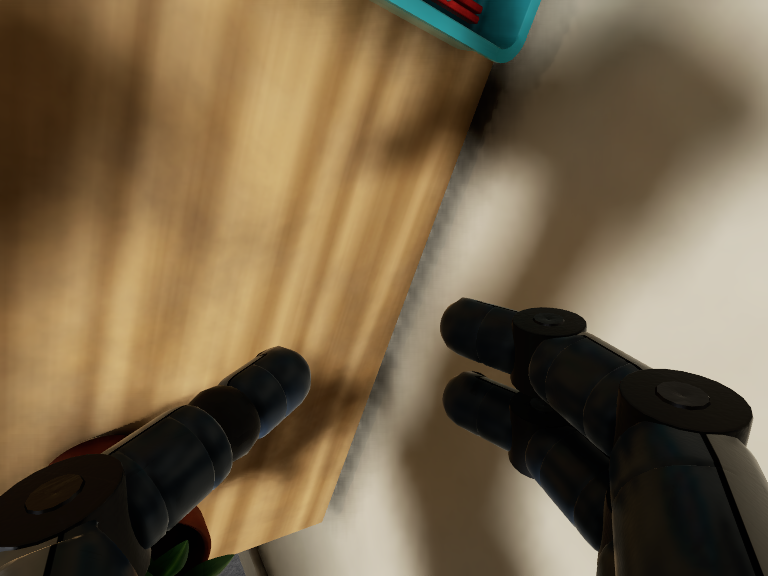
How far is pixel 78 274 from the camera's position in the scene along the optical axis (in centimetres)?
26.8

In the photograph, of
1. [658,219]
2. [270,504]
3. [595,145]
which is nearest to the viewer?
[658,219]

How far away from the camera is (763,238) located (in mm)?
248

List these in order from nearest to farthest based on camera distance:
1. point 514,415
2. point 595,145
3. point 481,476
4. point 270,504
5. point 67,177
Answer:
point 514,415, point 67,177, point 595,145, point 481,476, point 270,504

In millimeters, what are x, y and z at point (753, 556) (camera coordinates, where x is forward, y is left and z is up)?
(43, -36, -26)

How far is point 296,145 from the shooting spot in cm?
30.7

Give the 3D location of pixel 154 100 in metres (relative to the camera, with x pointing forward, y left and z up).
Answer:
(0.248, 0.130, 0.106)

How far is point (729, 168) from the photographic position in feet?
0.855

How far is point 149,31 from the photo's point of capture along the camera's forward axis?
0.232 meters

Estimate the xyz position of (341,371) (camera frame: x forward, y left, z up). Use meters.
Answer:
(0.446, 0.043, -0.085)

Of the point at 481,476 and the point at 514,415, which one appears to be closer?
the point at 514,415

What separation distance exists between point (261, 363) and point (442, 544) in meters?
0.403

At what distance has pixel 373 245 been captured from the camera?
390 millimetres

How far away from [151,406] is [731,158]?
430 millimetres

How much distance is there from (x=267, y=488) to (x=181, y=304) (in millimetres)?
255

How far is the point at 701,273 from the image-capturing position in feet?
0.887

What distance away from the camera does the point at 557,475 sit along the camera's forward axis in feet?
0.302

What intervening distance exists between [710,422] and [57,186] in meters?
0.299

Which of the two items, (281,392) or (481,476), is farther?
(481,476)

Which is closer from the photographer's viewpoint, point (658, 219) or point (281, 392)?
point (281, 392)

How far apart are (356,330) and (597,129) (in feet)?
0.872

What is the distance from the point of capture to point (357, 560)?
1.764ft

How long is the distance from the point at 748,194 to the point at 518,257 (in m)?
0.155
